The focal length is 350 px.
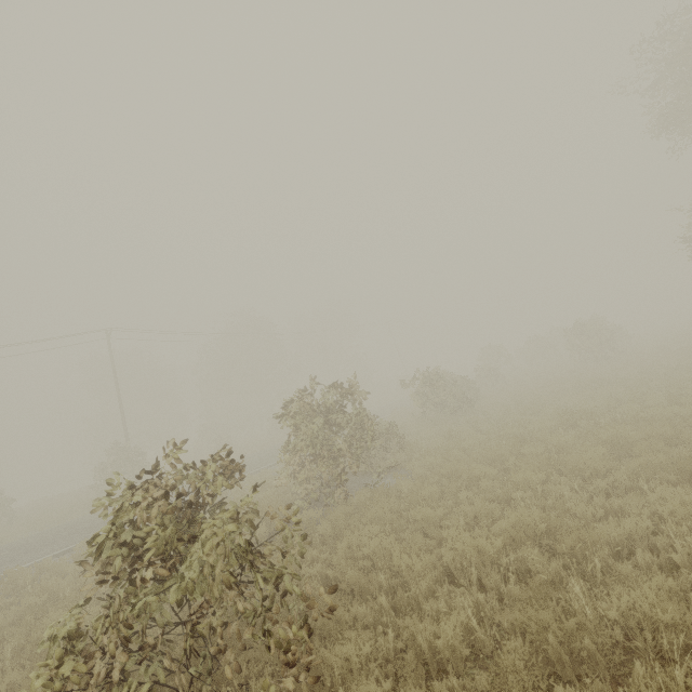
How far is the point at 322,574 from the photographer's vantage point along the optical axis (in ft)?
20.6

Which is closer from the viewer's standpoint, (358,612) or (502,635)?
(502,635)

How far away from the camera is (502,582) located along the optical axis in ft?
16.7

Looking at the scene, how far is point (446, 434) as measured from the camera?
13977mm

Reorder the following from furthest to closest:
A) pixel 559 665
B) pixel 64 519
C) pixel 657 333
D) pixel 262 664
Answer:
pixel 657 333 → pixel 64 519 → pixel 262 664 → pixel 559 665

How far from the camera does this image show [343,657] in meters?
3.85

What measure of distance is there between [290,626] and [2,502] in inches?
1156

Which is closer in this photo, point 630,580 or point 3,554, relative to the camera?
point 630,580

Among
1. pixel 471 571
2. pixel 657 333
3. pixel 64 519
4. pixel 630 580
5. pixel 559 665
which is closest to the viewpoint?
pixel 559 665

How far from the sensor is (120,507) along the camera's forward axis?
12.9ft

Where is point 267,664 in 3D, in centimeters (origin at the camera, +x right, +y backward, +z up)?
(-95, -419, -385)

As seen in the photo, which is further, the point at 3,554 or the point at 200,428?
the point at 200,428

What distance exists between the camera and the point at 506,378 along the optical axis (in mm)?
27969

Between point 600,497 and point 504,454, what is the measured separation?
3550 mm

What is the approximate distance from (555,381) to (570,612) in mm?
19701

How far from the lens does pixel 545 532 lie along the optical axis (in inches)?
216

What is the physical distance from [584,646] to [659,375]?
1509 centimetres

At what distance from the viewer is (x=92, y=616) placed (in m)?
6.45
